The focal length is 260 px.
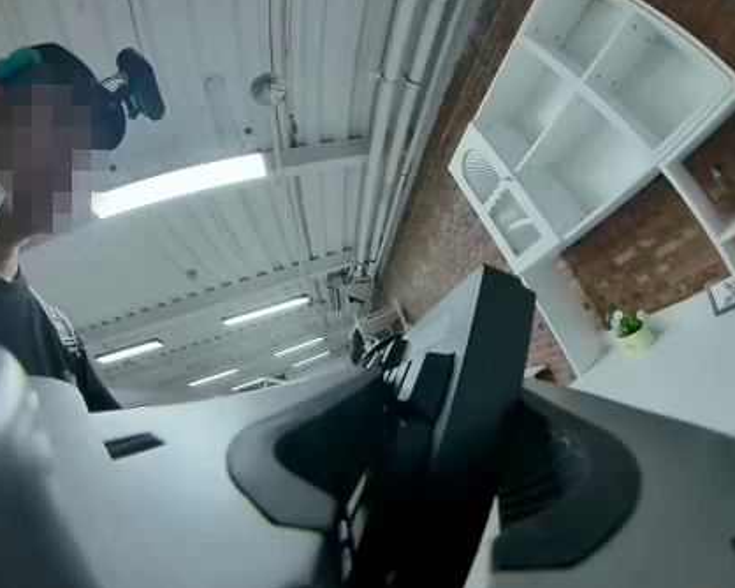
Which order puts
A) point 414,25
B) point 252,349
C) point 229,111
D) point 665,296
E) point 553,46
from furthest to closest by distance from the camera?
point 252,349 → point 229,111 → point 414,25 → point 665,296 → point 553,46

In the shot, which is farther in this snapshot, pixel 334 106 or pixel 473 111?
pixel 334 106

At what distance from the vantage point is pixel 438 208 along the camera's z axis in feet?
5.729

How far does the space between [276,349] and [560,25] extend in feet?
16.385

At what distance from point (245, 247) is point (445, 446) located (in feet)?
8.933

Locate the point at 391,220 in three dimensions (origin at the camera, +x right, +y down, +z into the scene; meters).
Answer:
(0.195, -0.641, 2.303)

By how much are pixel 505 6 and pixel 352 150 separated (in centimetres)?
129.1

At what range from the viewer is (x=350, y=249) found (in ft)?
10.333

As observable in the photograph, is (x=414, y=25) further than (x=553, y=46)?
Yes

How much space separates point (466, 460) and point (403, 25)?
4.650 ft

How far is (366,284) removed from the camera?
3613 millimetres

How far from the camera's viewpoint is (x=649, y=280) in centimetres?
61.0

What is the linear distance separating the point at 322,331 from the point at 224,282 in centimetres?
191.0

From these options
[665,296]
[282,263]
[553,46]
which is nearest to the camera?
[553,46]

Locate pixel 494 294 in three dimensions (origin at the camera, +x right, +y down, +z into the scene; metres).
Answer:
(0.044, 0.001, 0.087)

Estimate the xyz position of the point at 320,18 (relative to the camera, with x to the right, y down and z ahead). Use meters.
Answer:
(-0.332, -1.316, 0.932)

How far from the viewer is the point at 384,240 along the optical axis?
2.584 metres

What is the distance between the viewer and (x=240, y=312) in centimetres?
336.4

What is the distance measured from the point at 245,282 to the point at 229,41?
2.391 meters

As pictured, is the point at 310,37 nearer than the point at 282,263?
Yes

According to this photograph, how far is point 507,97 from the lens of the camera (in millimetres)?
717

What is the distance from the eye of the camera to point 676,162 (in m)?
0.304

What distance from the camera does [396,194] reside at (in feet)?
6.610
